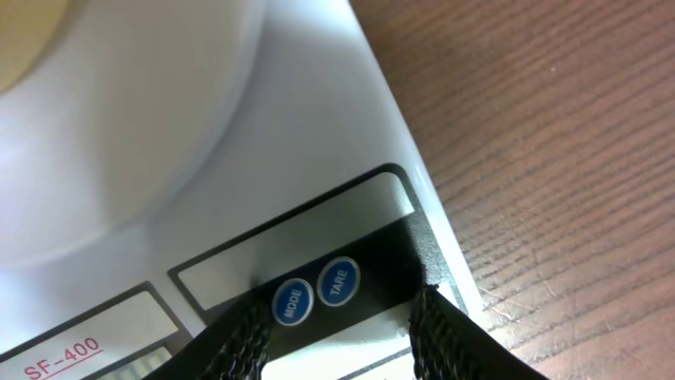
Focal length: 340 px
Q1. How far does pixel 480,89 lie from the point of view of this shot in centimeters? Roughly is fine. Number only.
A1. 11

Q2. From pixel 480,89, how far is pixel 412,292 in centimeters? Roughly is fine. Number only.
A2. 7

Q3. I want the one farther from the camera, pixel 643,270 or pixel 348,163.
A3. pixel 643,270

